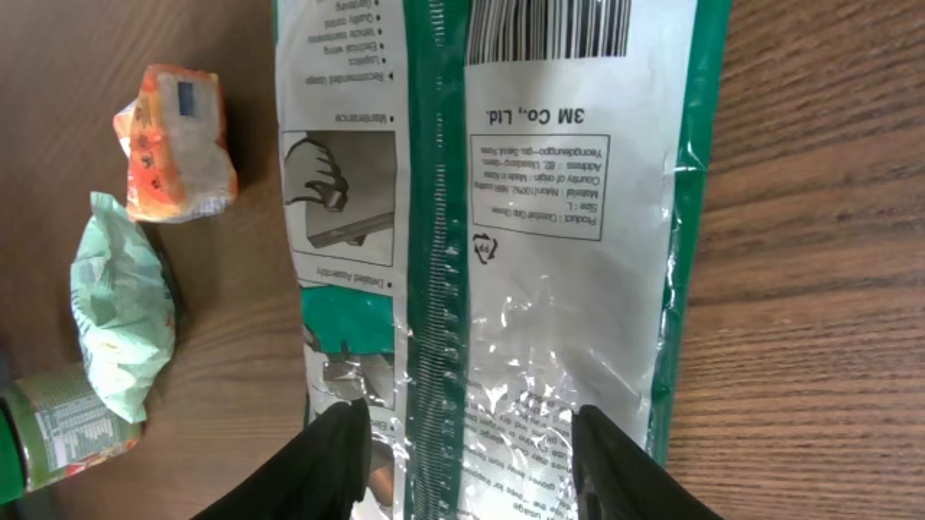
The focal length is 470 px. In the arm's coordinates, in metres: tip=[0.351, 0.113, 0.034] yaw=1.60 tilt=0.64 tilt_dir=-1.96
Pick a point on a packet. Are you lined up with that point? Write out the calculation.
Packet: pixel (496, 122)
Going straight down, the gripper lands at: (524, 378)
Gap right in the picture ≈ -0.007 m
Gap up in the picture ≈ 0.062 m
Picture right, in the arm's axes = (cos(yaw), sin(yaw)) = (cos(1.60), sin(1.60)) = (-0.029, 1.000)
Picture up, in the arm's axes = (-sin(yaw), cos(yaw)) = (-1.000, -0.029)
Move = gap right · picture right + gap up · picture up = -0.007 · (-0.029, 1.000) + 0.062 · (-1.000, -0.029) = (-0.062, -0.009) m
Goal = tip + move = (0.351, 0.113) + (-0.062, -0.009) = (0.289, 0.104) m
Distance to move = √((-0.062)² + (-0.009)²) = 0.063 m
Lined up (within 0.02 m)? 0.063 ≥ 0.02, so no
